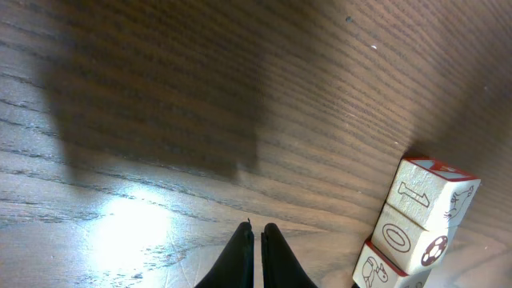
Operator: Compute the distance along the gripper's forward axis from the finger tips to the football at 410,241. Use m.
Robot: Looks like 0.037 m.
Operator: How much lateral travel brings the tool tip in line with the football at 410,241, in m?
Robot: Around 0.087 m right.
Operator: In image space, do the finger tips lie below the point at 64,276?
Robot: Nope.
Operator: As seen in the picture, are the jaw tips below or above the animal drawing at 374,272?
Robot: The jaw tips appear above the animal drawing at 374,272 in the picture.
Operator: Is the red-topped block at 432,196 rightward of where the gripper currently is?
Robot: Yep
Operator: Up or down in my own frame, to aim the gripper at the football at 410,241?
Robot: Move down.
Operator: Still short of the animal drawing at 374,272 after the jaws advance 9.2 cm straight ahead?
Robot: Nope
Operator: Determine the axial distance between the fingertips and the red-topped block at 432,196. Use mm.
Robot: Looks like 38 mm.
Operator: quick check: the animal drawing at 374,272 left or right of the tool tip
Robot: I'd say right.
